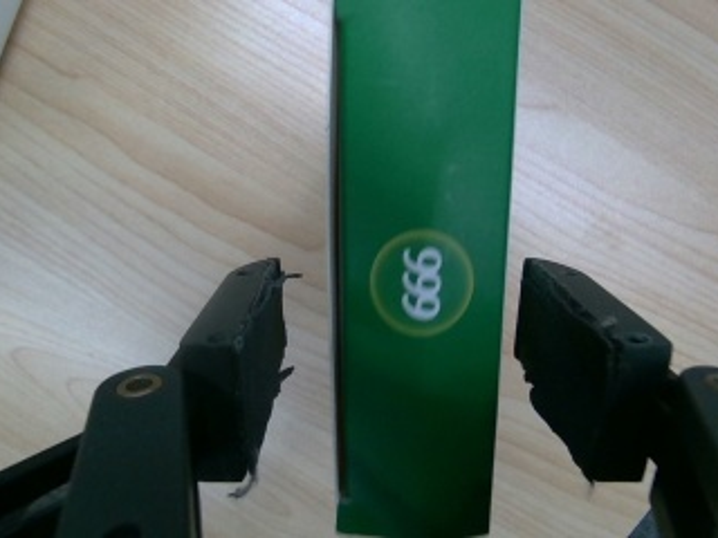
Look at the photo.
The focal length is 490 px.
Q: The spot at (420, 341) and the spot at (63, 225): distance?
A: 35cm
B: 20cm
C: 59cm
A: B
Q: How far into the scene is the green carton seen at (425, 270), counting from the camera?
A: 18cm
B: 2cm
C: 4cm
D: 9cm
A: D
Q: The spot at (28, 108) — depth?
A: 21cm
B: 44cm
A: A
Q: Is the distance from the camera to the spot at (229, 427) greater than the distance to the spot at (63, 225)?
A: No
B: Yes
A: A
